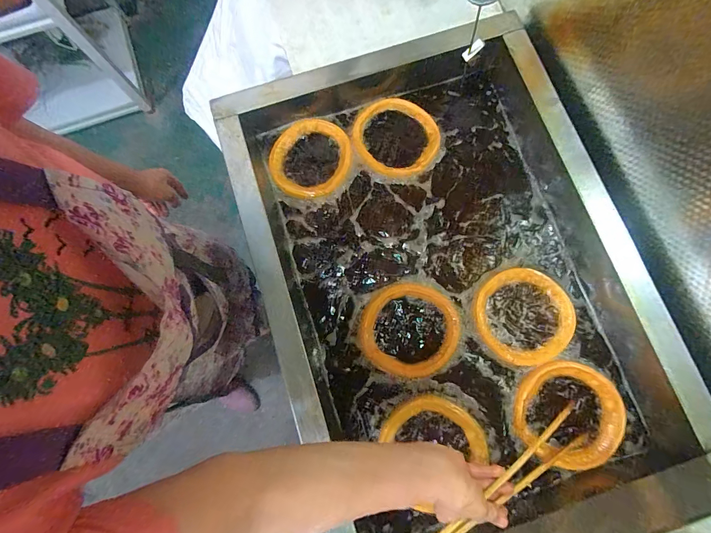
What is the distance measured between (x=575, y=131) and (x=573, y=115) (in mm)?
27

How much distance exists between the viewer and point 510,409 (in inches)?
22.46

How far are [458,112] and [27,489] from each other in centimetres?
75.8

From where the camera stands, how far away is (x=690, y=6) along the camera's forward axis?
414 mm

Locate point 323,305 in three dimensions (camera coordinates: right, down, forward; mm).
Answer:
(-55, 68, 609)

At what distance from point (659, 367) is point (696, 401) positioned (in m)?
0.057

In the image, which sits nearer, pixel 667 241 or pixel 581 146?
pixel 667 241

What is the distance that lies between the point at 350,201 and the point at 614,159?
43.4 centimetres

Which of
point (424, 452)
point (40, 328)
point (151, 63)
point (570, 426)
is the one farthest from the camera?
point (151, 63)

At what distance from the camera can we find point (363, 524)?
0.544 meters

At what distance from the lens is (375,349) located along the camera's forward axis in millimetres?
587

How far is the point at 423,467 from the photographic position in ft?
1.244

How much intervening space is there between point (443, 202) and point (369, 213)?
0.140m

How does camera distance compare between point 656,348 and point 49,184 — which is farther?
point 656,348

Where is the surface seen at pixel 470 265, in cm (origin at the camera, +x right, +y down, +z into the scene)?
(20.6, -0.2, 62.2)

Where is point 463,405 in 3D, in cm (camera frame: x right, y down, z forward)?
(17.6, 22.7, 56.8)

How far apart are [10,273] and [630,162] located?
28.40 inches

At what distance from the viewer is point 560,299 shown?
0.602m

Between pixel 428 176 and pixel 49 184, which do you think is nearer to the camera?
pixel 49 184

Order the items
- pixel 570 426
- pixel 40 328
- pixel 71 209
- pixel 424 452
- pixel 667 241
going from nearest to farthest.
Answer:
pixel 40 328
pixel 71 209
pixel 424 452
pixel 667 241
pixel 570 426

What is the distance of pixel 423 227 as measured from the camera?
2.094ft

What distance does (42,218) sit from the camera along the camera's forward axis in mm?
227

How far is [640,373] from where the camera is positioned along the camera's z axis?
56.1 cm
